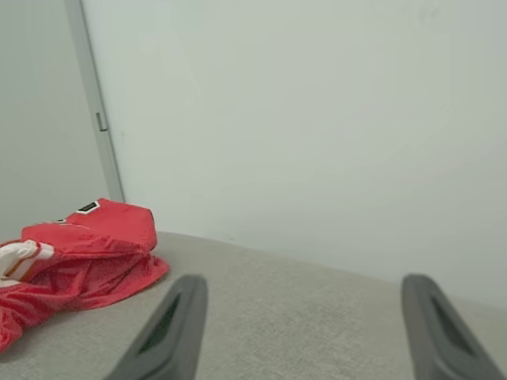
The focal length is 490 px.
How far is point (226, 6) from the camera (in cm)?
70.4
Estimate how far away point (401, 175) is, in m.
0.639
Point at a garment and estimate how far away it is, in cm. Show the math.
Location: (82, 262)
Opposite edges: (9, 242), (45, 319)
Size in pixels = sqrt((45 - 9)^2 + (319 - 242)^2) = 85 px
Actual size ≈ 7.2 cm
Depth = focal length * actual size / size in pixels = 490 * 7.2 / 85 = 41.5 cm
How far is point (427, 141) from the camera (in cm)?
60.4
